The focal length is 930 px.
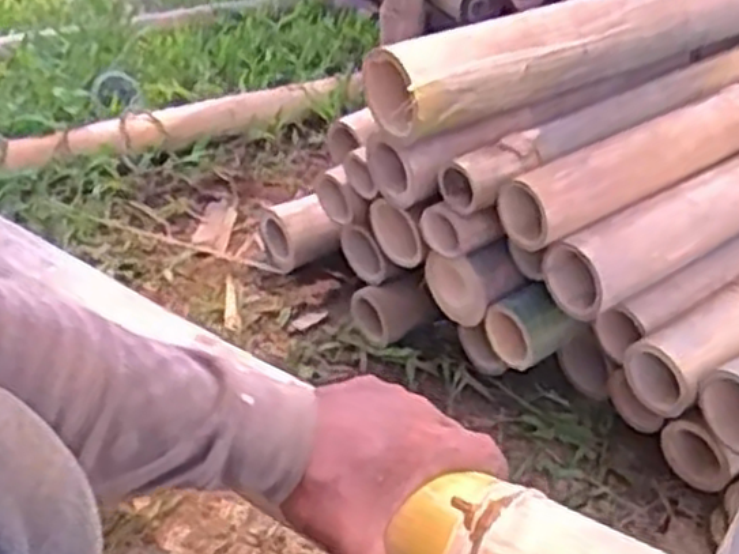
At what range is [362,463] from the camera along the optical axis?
0.493 m

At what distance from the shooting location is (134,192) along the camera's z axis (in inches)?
49.52

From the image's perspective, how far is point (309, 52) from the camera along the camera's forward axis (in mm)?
1707

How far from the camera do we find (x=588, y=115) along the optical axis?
2.626 feet

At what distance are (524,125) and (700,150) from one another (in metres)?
0.157

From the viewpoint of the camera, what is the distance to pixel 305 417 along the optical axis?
0.503 m

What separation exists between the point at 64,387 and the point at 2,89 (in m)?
1.145

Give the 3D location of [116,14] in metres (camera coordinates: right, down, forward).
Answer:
(-0.445, -0.472, 1.767)

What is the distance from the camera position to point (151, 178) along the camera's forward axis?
1.285 m

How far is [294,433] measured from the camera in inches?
19.40

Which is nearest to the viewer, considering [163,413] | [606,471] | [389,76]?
[163,413]

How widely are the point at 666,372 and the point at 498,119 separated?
0.824ft

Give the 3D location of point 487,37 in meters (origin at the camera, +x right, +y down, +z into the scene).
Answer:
(0.096, -0.191, 0.737)

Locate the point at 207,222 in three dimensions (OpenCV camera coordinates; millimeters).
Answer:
(-197, -67, 1210)

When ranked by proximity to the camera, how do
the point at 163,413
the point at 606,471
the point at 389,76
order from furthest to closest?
the point at 606,471 → the point at 389,76 → the point at 163,413

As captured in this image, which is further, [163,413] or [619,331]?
[619,331]

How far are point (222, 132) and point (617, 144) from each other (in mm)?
765

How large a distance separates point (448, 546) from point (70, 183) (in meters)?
0.915

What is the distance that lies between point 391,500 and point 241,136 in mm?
948

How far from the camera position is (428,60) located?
0.698 m

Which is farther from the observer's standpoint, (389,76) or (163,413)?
(389,76)

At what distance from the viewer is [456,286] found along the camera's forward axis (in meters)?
0.821
